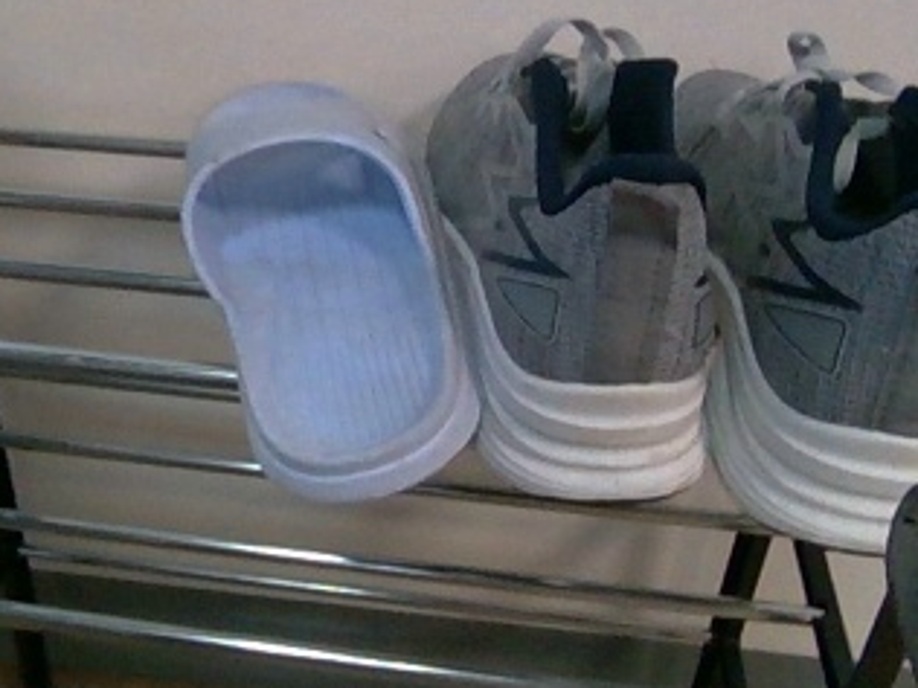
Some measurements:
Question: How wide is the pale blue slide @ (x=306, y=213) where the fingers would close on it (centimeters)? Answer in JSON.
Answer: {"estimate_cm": 8.4}

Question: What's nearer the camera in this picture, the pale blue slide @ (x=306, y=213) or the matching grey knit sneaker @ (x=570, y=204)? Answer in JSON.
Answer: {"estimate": "matching grey knit sneaker"}

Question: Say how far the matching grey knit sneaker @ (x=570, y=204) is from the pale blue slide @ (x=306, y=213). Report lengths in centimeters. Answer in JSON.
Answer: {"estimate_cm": 16.9}

